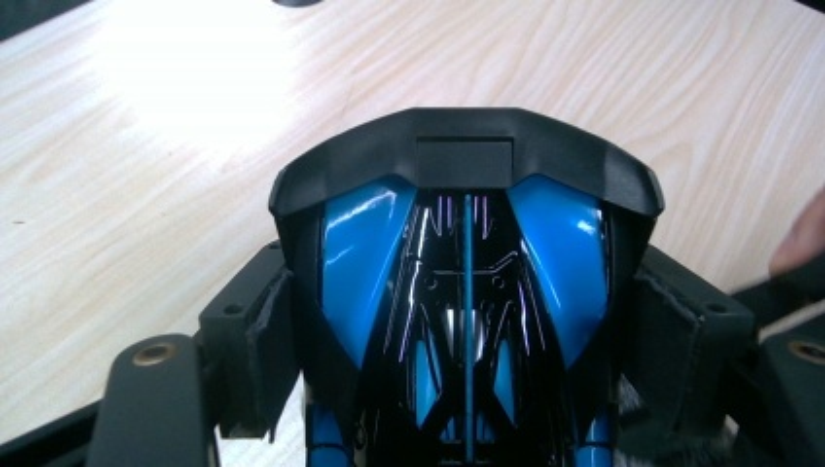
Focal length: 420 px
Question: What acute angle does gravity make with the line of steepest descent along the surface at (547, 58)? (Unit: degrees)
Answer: 90 deg

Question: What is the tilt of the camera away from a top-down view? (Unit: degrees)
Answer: 28 deg

